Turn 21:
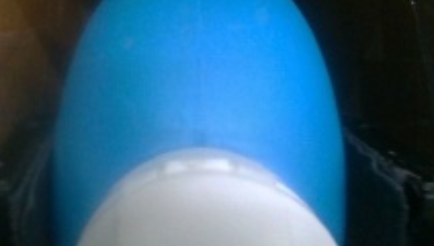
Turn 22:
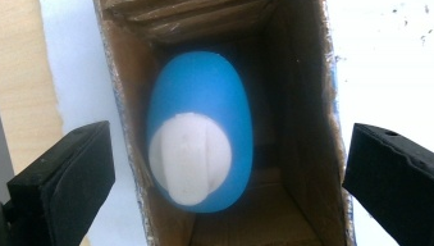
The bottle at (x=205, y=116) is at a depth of 11 centimetres.
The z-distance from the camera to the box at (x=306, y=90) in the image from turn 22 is 16 centimetres.
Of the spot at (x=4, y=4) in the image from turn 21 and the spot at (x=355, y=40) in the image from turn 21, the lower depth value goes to the spot at (x=4, y=4) in the image from turn 21.
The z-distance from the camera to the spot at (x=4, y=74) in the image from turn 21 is 9 centimetres.
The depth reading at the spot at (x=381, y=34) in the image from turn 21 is 11 centimetres.
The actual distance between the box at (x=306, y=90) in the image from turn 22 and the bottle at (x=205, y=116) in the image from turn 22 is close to 7 centimetres.
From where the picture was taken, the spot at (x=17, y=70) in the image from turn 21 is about 8 centimetres away.
